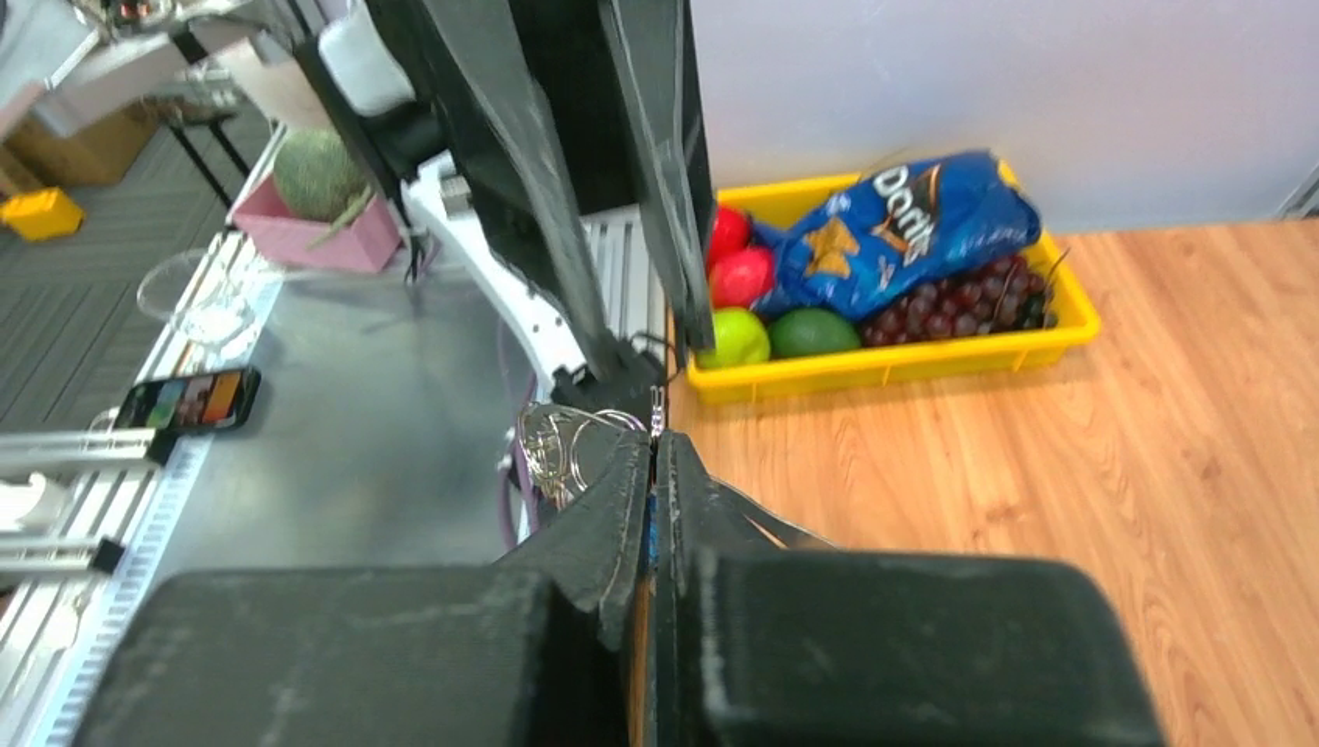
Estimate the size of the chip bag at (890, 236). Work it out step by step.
Real size ~ 22.0 cm
Endpoints: (777, 286), (1008, 185)
Apparent size = sqrt((1008 - 777)**2 + (286 - 185)**2) = 252 px
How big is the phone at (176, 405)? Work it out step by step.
Real size ~ 15.0 cm
Endpoints: (118, 412), (254, 396)
Apparent size = sqrt((254 - 118)**2 + (412 - 396)**2) = 137 px
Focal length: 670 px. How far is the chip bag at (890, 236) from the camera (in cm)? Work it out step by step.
Distance = focal length * real size / apparent size = 670 * 22.0 / 252 = 58.5 cm
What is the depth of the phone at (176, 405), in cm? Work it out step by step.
Distance = focal length * real size / apparent size = 670 * 15.0 / 137 = 73.4 cm
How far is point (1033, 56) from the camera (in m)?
0.627
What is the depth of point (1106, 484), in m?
0.561
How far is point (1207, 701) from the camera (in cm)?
46.5
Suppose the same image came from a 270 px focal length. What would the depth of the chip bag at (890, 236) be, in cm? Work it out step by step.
Distance = focal length * real size / apparent size = 270 * 22.0 / 252 = 23.6 cm
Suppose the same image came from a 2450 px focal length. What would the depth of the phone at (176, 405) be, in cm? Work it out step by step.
Distance = focal length * real size / apparent size = 2450 * 15.0 / 137 = 268.2 cm
